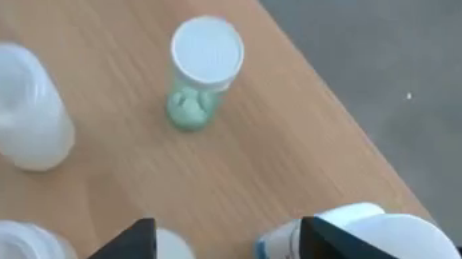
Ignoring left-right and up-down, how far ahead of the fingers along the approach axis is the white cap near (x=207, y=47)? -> 6.2 cm from the fingertips.
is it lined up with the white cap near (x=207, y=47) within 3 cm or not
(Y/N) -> N.
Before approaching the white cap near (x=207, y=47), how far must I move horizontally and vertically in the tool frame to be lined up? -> It's 0.6 cm to the left and 4.0 cm up.
